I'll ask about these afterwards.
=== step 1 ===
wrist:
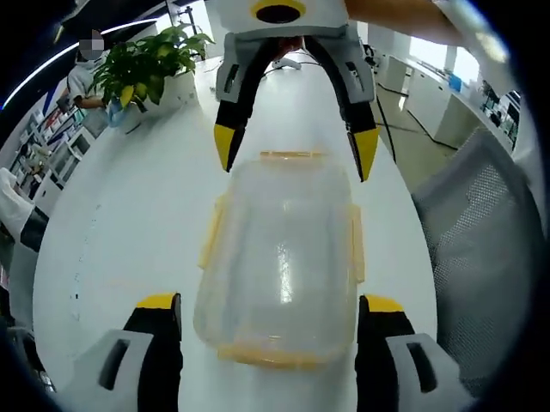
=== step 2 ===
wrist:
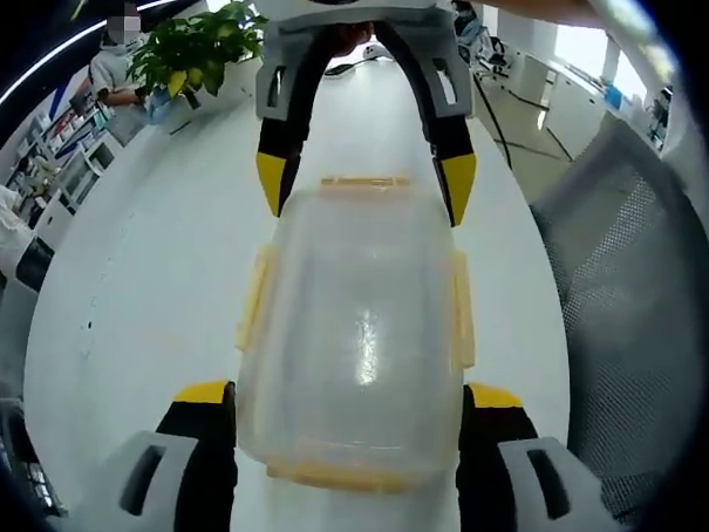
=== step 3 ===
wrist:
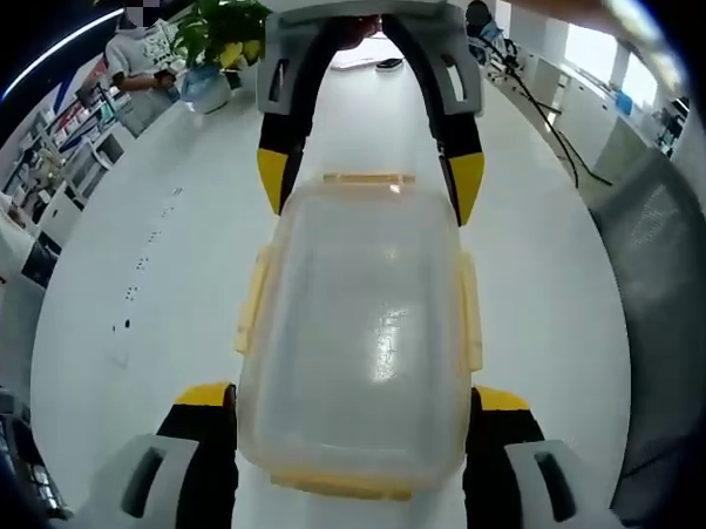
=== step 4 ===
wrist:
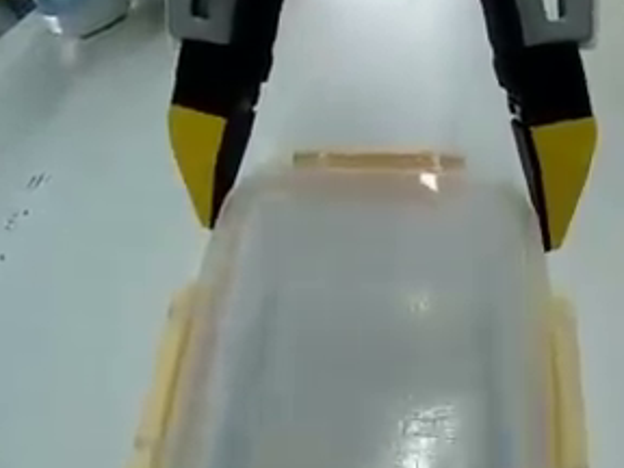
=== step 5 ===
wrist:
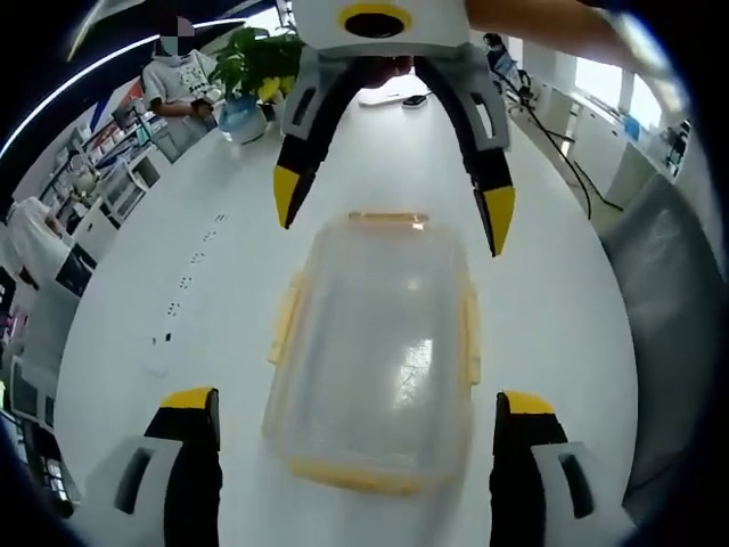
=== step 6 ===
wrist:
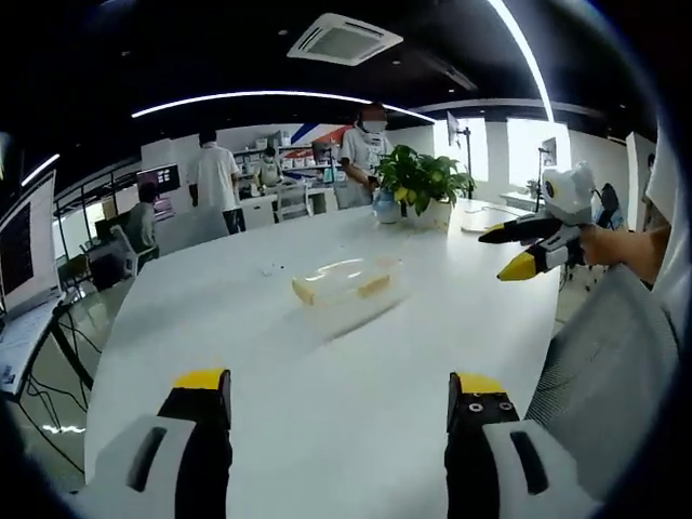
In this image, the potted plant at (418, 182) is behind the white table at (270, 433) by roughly 57.2 centimetres.
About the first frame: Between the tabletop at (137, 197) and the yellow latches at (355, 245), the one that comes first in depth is the yellow latches.
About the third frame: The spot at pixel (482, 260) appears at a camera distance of 19.9 centimetres.
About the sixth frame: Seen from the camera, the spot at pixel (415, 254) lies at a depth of 60.9 centimetres.
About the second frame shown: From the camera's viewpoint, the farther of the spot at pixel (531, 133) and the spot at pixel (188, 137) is the spot at pixel (531, 133).
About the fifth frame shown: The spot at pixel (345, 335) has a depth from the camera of 20.7 centimetres.
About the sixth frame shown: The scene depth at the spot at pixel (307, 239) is 82.8 centimetres.
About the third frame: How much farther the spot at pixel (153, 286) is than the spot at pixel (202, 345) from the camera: 3.7 centimetres.
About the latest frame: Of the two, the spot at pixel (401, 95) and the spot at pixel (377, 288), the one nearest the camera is the spot at pixel (377, 288).
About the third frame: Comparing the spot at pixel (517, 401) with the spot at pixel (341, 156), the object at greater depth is the spot at pixel (341, 156).
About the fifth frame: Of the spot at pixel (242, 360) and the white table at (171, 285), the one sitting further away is the white table at (171, 285).
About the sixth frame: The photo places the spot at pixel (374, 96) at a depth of 433.7 centimetres.
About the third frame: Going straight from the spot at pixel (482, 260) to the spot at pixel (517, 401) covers 14.6 centimetres.
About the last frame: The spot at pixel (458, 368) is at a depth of 24.5 centimetres.
